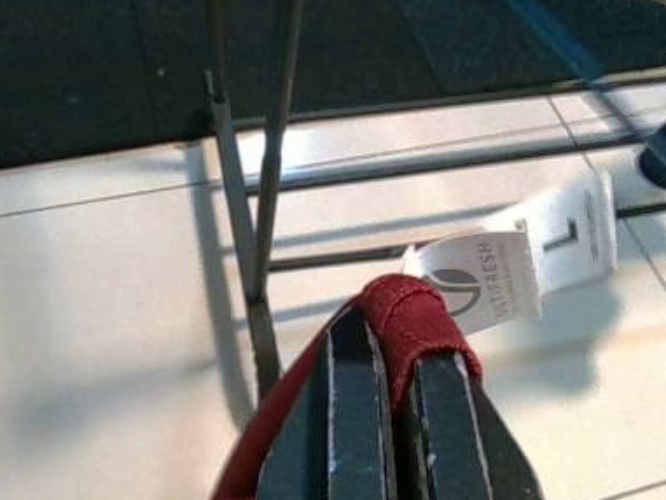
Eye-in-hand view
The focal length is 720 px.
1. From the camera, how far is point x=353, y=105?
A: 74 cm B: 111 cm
B
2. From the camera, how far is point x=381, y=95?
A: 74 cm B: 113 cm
B
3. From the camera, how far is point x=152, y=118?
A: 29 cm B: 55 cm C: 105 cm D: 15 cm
C
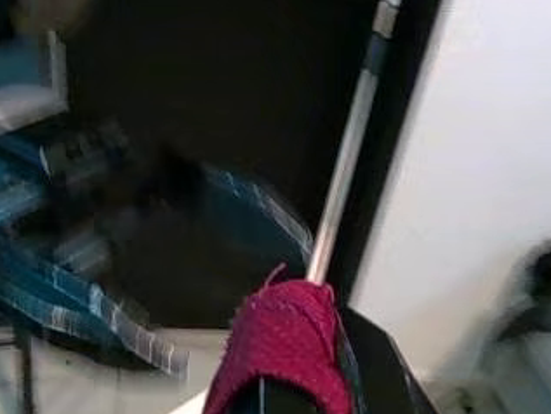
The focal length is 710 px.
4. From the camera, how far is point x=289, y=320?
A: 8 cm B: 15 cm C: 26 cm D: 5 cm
A
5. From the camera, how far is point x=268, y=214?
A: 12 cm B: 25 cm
B
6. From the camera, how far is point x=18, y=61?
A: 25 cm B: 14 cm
A
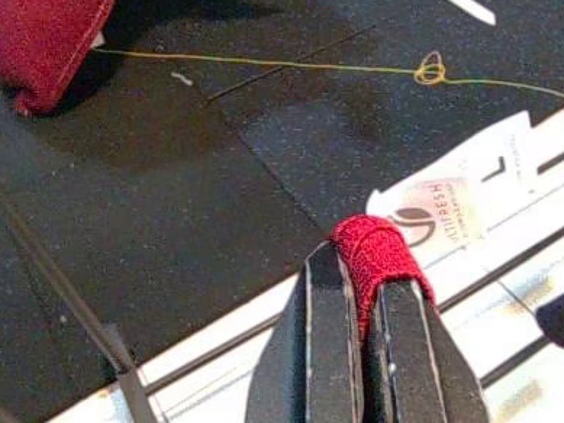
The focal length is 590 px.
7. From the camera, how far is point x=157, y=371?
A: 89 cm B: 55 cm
A
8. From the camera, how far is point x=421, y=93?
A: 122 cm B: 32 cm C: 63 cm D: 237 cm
A
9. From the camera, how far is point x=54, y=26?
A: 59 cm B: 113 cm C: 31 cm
B
